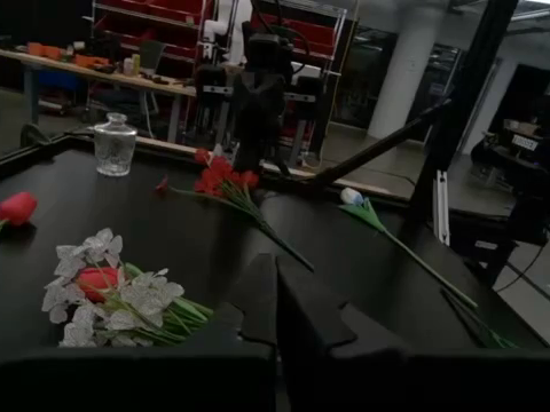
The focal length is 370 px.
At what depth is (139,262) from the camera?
0.402m

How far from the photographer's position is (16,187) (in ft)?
1.636

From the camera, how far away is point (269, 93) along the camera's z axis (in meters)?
0.536

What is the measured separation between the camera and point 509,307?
510 mm

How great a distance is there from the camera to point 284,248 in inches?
20.38

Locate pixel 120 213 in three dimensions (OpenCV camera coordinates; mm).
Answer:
(-215, 10, 500)

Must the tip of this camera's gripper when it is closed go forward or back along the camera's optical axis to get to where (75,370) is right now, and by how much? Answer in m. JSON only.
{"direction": "back", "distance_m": 0.077}

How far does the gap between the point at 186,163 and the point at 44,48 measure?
106.32 inches

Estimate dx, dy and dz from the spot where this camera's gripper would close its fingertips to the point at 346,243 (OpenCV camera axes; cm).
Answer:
(10.8, 3.8, 47.4)

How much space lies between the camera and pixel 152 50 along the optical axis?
315.3 cm

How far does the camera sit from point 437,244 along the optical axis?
0.668 metres

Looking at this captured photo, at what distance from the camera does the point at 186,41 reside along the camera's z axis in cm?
368.0

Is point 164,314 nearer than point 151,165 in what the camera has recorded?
Yes

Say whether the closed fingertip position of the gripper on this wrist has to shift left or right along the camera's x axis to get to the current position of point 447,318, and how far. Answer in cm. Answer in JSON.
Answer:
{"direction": "right", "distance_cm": 19.9}

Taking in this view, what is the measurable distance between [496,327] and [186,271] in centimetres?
36.8

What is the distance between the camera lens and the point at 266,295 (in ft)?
0.253

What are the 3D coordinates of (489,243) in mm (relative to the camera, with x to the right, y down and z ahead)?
(447, 78, 812)

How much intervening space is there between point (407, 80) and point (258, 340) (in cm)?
558.8

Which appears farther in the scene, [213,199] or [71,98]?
[71,98]

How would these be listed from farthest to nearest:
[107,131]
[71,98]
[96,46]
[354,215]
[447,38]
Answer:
[447,38], [71,98], [96,46], [354,215], [107,131]

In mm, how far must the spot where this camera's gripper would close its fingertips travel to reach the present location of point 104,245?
266

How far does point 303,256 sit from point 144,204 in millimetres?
247

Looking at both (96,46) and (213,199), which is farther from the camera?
(96,46)

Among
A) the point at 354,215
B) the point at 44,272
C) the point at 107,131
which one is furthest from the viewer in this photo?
the point at 354,215

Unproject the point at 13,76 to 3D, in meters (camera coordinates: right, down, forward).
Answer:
(-3.217, -1.601, 4.263)

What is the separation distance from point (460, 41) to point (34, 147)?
562.8cm

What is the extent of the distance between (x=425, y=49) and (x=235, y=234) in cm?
530.0
